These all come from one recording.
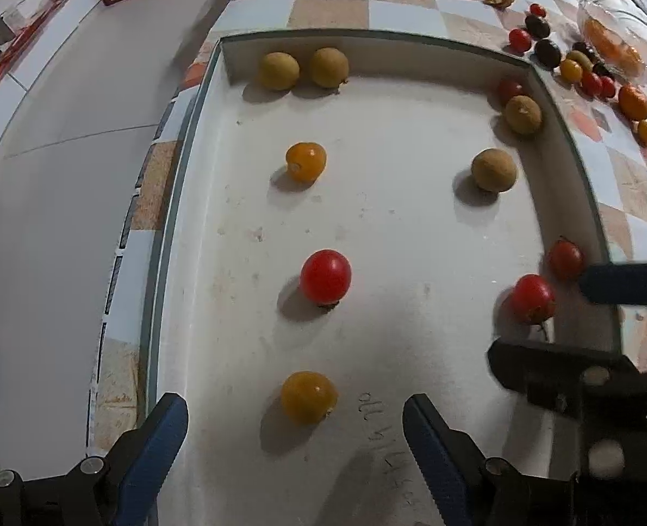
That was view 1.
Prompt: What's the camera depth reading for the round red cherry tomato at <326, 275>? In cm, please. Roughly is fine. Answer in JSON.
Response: {"answer_cm": 13}

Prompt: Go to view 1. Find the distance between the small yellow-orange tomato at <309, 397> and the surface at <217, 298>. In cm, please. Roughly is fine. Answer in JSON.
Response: {"answer_cm": 7}

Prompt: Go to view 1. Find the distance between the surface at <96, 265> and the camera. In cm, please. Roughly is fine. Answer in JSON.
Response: {"answer_cm": 78}

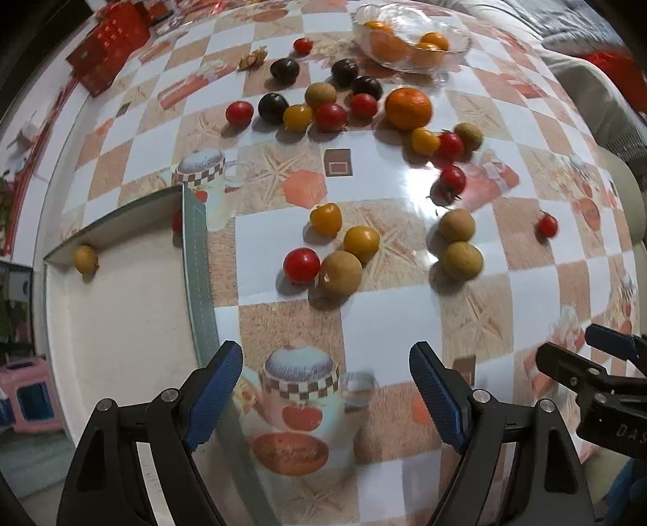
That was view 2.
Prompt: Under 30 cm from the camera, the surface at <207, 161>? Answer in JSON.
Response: {"answer": true}

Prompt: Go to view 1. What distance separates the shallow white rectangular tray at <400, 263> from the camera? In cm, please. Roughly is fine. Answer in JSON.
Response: {"answer_cm": 16}

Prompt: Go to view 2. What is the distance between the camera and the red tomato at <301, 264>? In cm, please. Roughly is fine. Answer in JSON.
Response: {"answer_cm": 14}

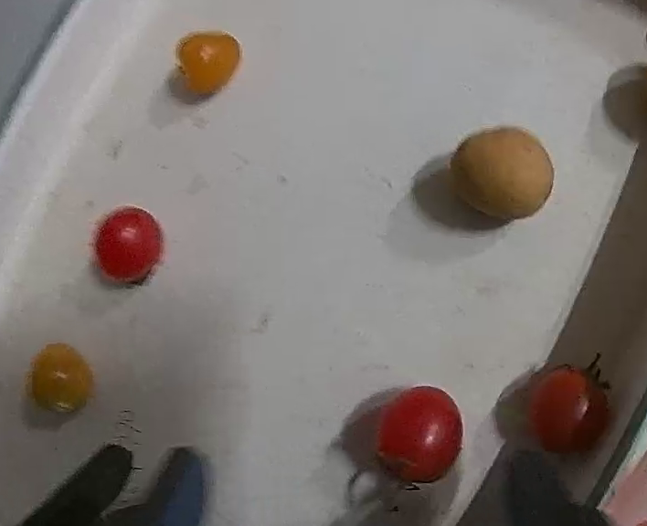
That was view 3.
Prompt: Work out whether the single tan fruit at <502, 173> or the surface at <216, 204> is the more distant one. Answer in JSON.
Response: {"answer": "surface at <216, 204>"}

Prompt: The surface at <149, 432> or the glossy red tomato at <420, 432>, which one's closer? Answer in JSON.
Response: {"answer": "glossy red tomato at <420, 432>"}

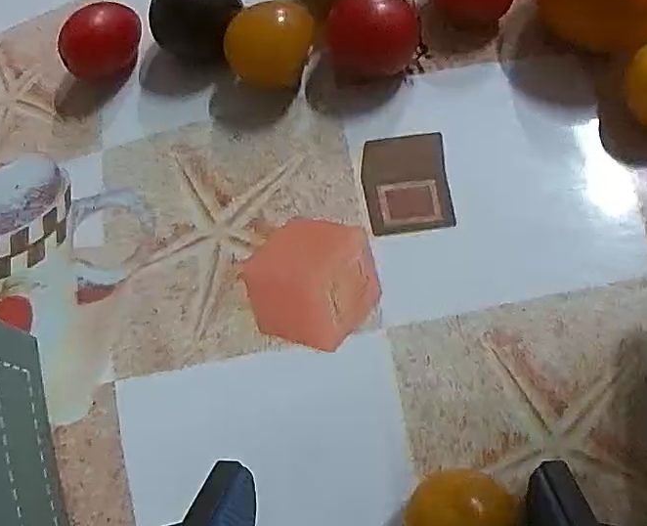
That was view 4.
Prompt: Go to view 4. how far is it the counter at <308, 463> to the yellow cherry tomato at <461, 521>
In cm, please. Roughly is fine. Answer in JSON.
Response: {"answer_cm": 4}

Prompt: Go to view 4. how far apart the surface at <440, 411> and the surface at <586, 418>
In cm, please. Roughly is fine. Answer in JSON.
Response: {"answer_cm": 3}

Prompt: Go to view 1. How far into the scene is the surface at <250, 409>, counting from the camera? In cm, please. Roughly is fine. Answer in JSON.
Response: {"answer_cm": 14}

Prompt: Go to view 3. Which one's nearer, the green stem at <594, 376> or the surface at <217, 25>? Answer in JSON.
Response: {"answer": "green stem at <594, 376>"}

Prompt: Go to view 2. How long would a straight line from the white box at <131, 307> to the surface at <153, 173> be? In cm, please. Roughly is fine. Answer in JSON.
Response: {"answer_cm": 12}

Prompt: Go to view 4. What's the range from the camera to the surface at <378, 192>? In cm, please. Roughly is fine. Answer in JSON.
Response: {"answer_cm": 14}

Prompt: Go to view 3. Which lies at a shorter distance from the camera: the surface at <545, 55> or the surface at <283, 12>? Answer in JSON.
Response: {"answer": "surface at <545, 55>"}

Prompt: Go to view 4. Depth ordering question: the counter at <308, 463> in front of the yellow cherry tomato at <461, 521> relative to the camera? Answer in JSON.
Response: {"answer": false}

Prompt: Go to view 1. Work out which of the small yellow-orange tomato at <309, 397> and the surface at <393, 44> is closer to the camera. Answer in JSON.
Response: {"answer": "small yellow-orange tomato at <309, 397>"}

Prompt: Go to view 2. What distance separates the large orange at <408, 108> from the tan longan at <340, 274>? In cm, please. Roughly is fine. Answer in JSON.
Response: {"answer_cm": 13}

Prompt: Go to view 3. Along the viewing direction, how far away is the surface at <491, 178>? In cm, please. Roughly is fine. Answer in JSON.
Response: {"answer_cm": 13}

